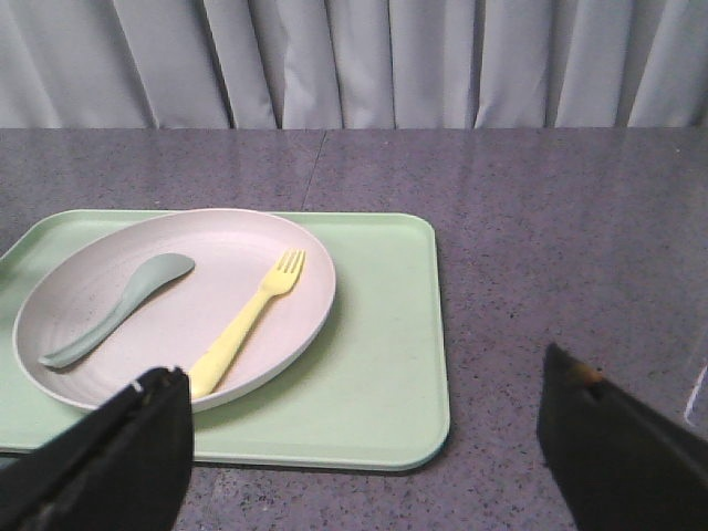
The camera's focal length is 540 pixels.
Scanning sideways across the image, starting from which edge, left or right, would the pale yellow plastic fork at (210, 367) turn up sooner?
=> left
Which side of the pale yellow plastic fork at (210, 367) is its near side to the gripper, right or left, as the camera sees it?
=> right
